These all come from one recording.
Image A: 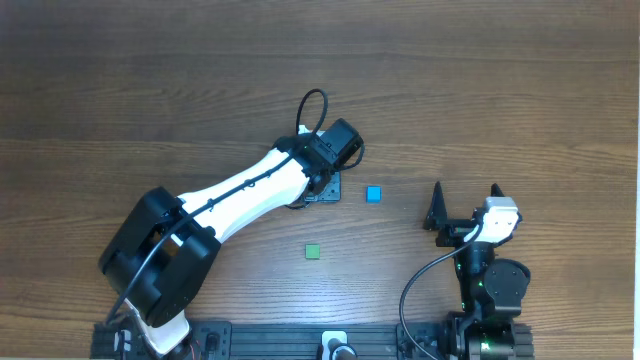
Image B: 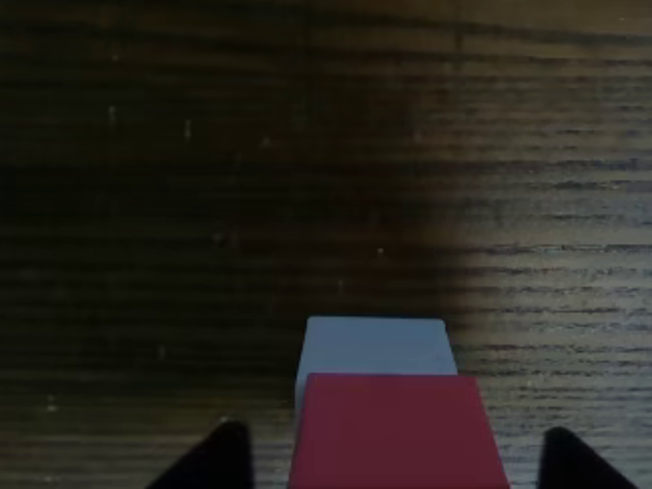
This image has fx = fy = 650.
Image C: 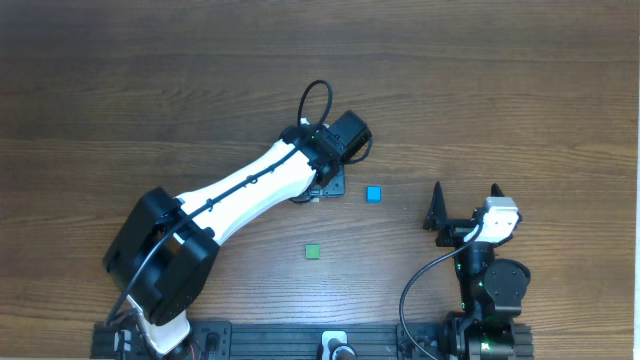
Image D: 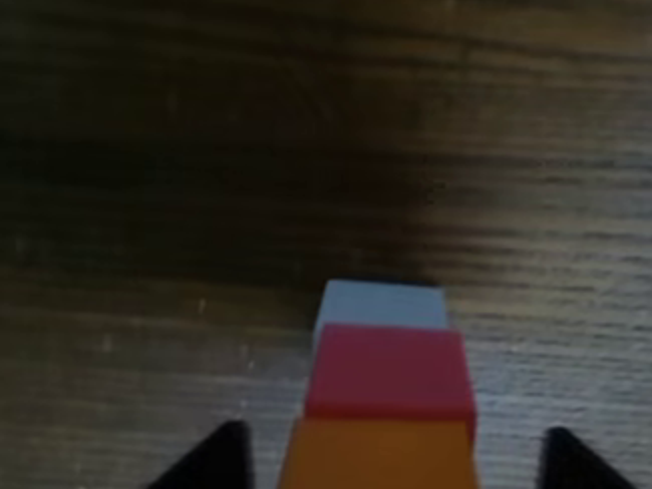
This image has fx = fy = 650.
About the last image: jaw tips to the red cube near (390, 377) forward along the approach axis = 0.9 cm
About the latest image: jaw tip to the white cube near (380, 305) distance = 4.3 cm
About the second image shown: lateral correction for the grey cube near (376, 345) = left 0.4 cm
